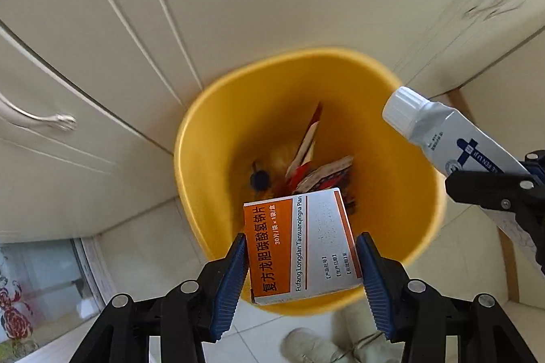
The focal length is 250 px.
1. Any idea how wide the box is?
~4.7 centimetres
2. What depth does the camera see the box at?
~10.7 centimetres
